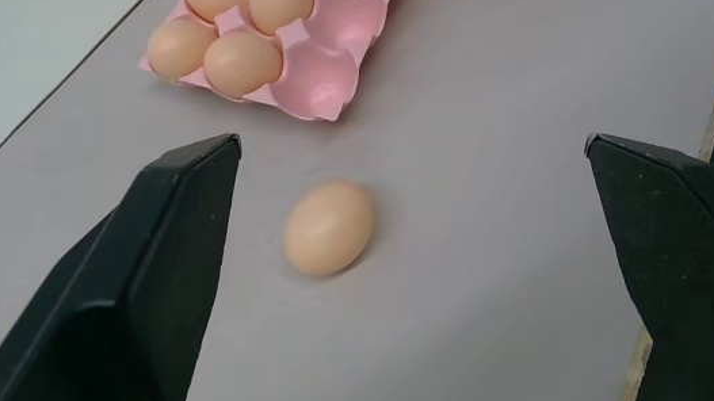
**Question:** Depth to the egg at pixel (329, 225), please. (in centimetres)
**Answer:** 24.2

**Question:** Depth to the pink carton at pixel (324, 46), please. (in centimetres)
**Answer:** 31.0

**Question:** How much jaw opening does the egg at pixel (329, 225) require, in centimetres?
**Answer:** 4.9

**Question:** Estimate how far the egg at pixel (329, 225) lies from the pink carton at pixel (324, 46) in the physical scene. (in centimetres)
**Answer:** 11.4

